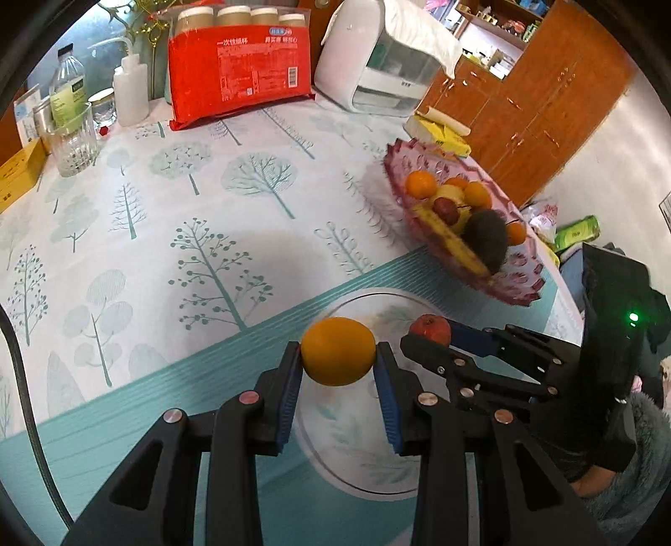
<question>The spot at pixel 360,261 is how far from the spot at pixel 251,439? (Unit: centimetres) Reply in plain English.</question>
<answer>~22.0 cm</answer>
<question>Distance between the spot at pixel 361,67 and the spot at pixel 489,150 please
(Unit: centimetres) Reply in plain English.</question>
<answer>Somewhere around 165.2 cm.</answer>
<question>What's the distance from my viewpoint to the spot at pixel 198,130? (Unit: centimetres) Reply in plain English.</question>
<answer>It's 29.7 cm away.</answer>
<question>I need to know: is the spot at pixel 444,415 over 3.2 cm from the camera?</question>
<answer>Yes</answer>
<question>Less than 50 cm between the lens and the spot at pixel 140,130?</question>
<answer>Yes</answer>
